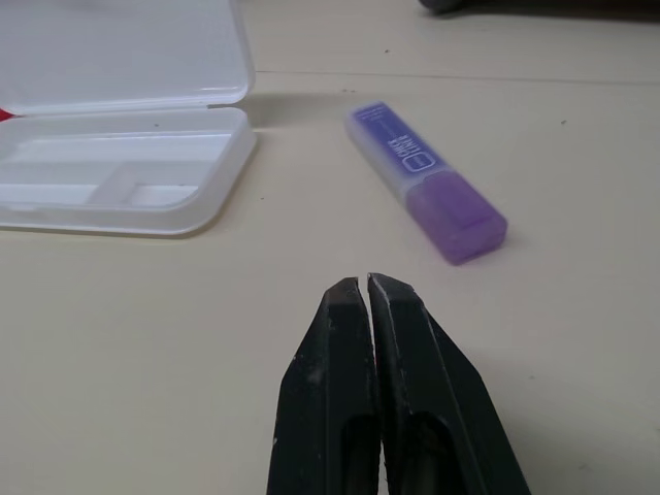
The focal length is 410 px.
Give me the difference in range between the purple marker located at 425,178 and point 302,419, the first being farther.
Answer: 113mm
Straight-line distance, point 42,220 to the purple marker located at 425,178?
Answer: 196mm
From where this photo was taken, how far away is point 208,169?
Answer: 227mm
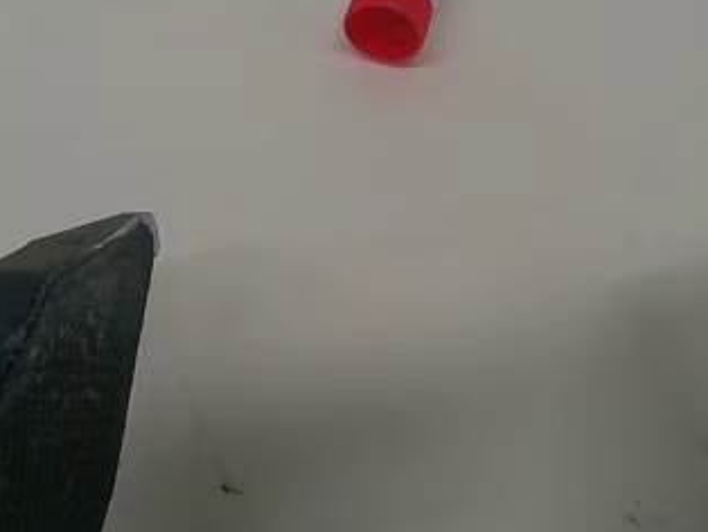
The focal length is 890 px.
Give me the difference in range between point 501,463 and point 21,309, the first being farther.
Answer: 47mm
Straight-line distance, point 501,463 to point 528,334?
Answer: 18mm
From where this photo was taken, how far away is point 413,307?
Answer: 129mm
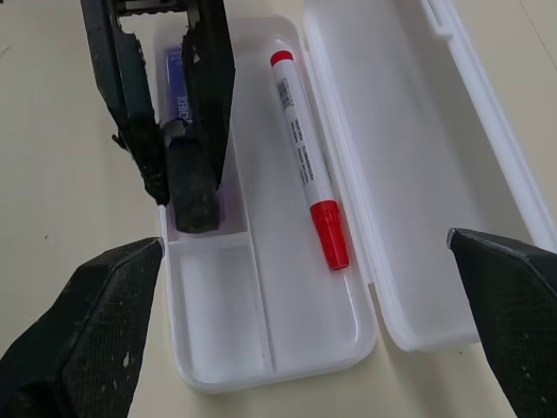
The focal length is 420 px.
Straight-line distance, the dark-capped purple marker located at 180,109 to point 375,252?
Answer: 122mm
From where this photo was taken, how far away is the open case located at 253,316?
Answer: 195mm
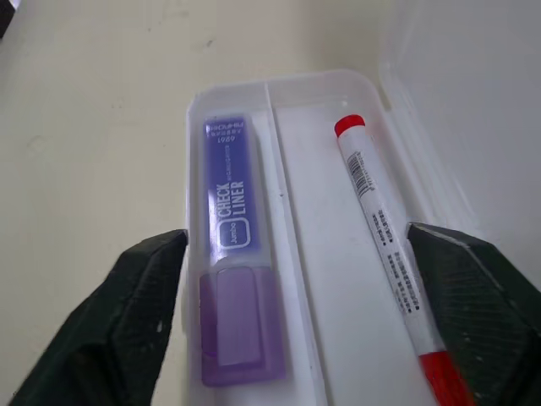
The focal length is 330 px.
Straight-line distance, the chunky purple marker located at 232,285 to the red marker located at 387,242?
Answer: 57mm
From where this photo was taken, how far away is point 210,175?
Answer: 132mm
